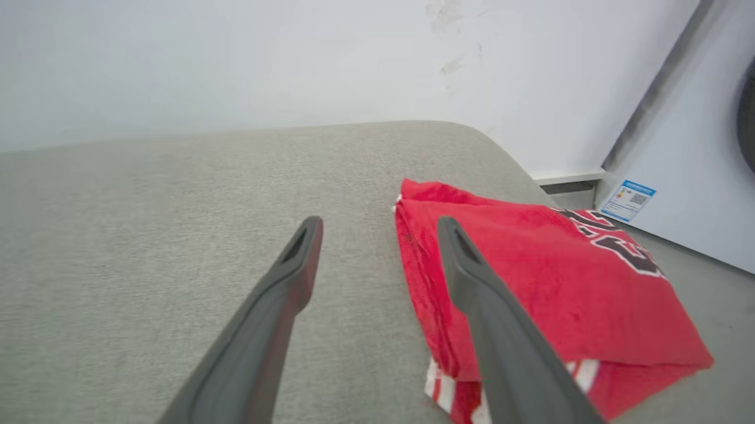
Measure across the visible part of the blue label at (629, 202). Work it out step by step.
Actual size: about 7.6 cm
Edge pixels: (616, 190), (639, 211)
Size in pixels = sqrt((639 - 616)^2 + (211 - 190)^2) = 31 px
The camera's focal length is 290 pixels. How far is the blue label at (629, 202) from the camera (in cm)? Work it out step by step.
Depth = focal length * actual size / size in pixels = 290 * 7.6 / 31 = 71.1 cm
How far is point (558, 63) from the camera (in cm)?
59.2
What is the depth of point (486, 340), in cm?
6.9
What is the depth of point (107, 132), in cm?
50.3
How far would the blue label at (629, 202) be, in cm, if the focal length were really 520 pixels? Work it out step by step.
Depth = focal length * actual size / size in pixels = 520 * 7.6 / 31 = 127.5 cm
